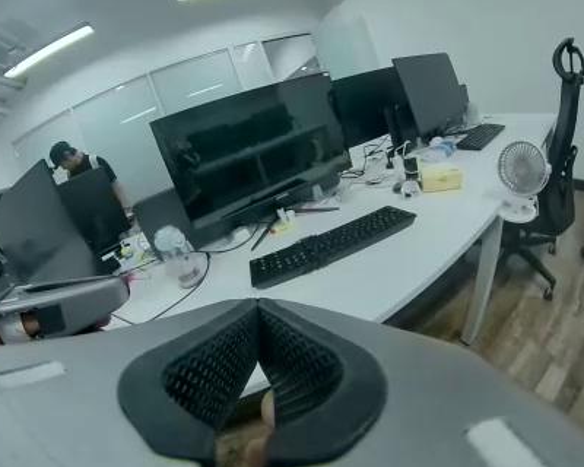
the keyboard at (330, 244) distance to camera (centimetres):
55.7
